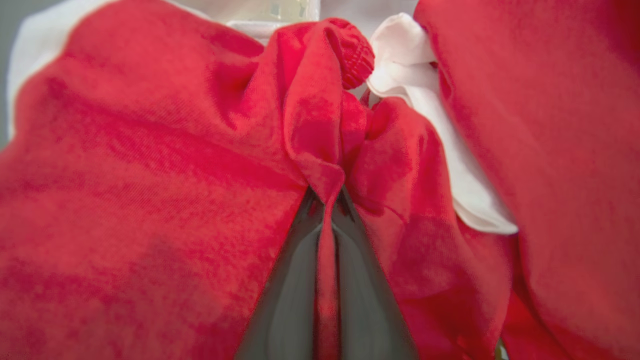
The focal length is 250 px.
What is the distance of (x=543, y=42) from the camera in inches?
3.93

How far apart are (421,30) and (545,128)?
64 millimetres

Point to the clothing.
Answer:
(150, 200)

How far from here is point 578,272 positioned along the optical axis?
8.1 centimetres

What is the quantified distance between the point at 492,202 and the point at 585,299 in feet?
0.151

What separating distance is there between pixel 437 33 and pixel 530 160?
0.198 ft

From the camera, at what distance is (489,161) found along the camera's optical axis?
87 mm

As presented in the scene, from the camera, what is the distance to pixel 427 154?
0.089 metres

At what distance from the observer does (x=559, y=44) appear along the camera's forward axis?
99 millimetres

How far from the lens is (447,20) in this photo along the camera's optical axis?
0.321 ft

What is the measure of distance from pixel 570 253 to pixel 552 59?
79mm

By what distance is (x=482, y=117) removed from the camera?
0.290 feet

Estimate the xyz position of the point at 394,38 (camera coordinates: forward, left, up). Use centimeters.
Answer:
(10.7, -3.3, 5.9)

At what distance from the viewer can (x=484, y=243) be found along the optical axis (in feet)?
0.285

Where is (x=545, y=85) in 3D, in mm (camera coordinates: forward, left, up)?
(97, -94, 36)
